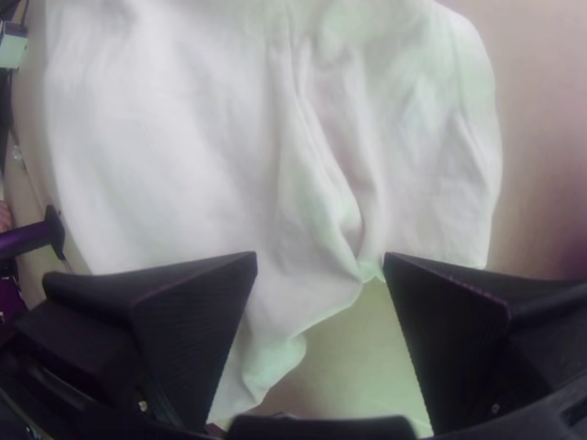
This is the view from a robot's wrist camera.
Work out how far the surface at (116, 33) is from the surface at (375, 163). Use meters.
0.173 meters
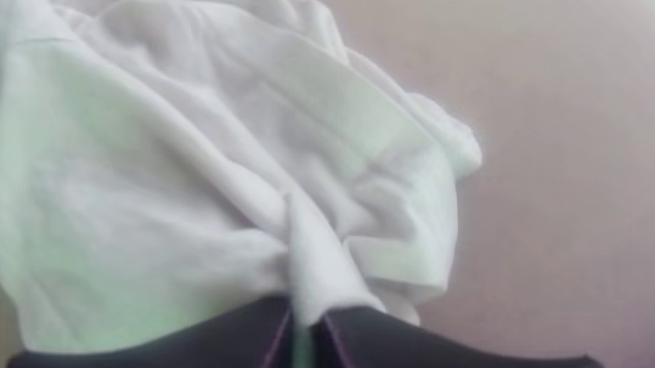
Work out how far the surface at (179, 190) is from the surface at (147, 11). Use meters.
0.076 meters
